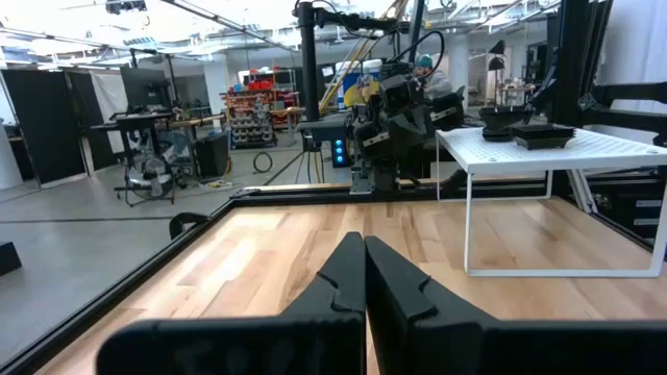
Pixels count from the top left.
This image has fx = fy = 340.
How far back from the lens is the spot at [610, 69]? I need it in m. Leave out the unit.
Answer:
3.284
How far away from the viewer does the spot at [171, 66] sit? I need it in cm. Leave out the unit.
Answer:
407.6
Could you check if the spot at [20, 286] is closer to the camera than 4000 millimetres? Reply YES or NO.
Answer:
YES.
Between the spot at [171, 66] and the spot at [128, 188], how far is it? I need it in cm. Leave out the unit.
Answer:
162.4
